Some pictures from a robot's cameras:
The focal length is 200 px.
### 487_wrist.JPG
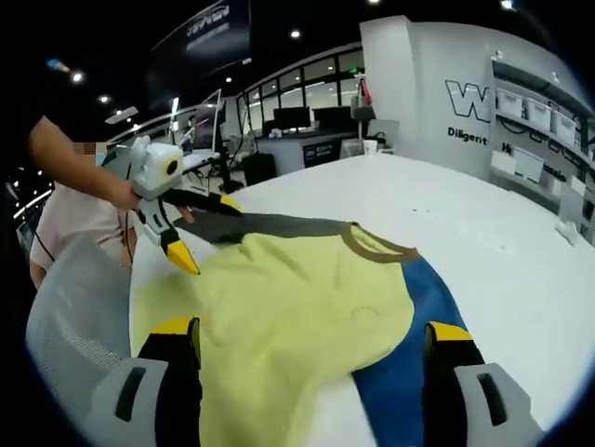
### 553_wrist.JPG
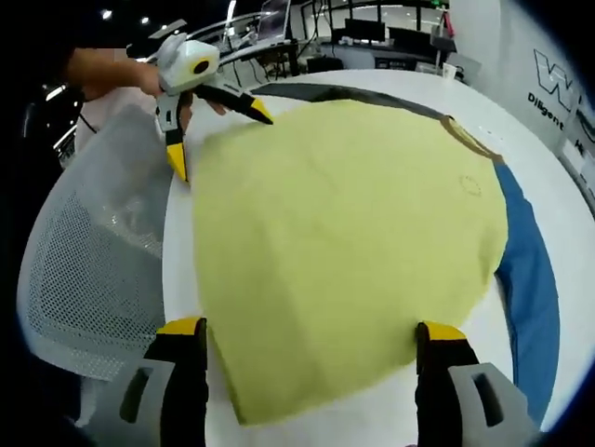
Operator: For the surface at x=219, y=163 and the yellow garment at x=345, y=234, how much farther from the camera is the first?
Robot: Approx. 0.078 m.
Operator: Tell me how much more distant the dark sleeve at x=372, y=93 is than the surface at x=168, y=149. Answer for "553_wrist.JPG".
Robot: Approx. 0.151 m.
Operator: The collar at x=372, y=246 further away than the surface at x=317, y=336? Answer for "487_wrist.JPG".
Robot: Yes.
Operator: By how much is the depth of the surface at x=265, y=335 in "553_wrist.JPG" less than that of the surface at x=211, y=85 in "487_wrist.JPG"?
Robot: 3.865 m.
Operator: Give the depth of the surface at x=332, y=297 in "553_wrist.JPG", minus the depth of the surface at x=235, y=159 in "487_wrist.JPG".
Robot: -4.043 m.
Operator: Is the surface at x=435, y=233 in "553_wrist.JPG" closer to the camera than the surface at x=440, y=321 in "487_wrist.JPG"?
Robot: Yes.
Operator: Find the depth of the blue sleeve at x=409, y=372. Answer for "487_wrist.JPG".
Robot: Approx. 0.132 m.
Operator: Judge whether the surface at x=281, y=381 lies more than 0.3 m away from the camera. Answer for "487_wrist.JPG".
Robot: No.
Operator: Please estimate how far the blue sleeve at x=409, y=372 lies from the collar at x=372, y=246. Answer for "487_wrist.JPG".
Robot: Approx. 0.199 m.
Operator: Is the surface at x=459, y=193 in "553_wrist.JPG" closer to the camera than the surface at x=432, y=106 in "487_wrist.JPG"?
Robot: Yes.
